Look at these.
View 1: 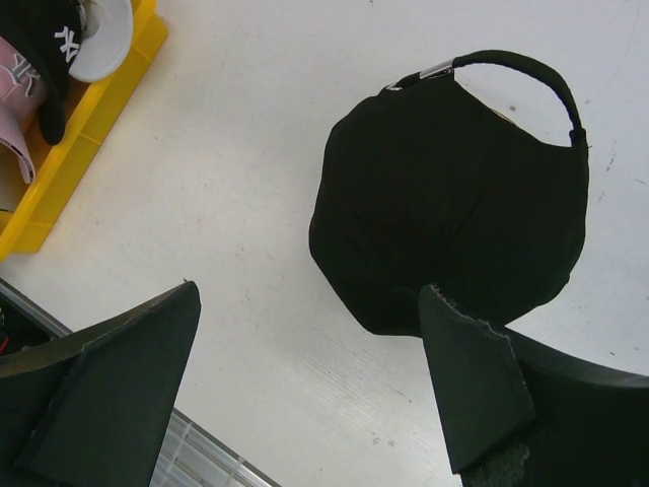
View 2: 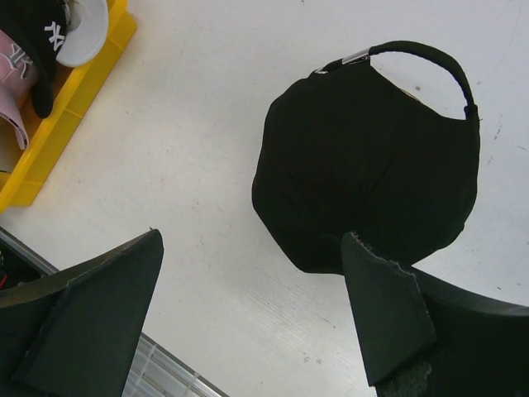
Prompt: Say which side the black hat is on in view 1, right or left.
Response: right

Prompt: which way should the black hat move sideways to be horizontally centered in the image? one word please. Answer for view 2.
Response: left

